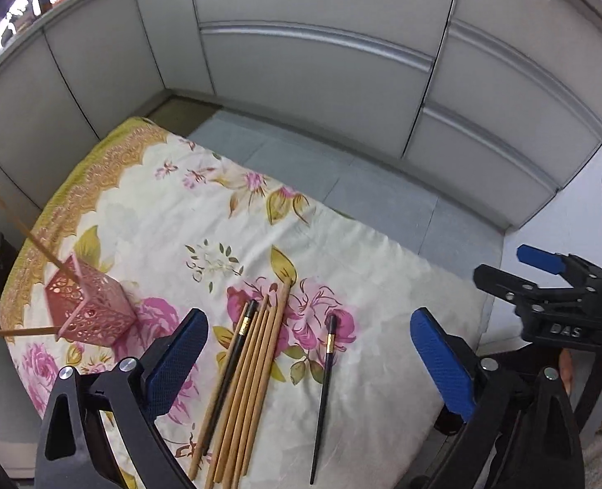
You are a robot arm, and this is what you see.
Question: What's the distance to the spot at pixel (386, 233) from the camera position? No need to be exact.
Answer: roughly 66 centimeters

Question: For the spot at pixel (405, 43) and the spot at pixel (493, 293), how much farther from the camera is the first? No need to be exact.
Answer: roughly 24 centimeters

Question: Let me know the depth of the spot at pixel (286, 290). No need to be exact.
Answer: roughly 28 centimeters

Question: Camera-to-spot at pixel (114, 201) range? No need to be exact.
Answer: roughly 35 centimeters

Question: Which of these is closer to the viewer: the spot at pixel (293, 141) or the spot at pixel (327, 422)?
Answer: the spot at pixel (327, 422)

